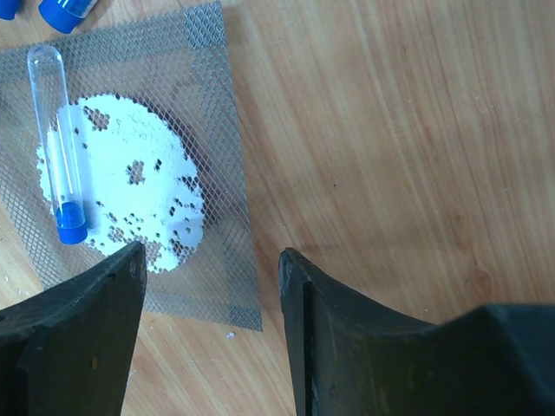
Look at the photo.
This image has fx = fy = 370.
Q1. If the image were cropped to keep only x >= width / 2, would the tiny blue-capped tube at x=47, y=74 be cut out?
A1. Yes

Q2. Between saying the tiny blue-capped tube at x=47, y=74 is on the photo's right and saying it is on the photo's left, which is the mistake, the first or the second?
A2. The first

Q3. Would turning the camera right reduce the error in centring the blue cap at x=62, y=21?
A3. No

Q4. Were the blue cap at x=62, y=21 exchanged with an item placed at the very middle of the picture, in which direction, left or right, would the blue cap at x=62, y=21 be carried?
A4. Right

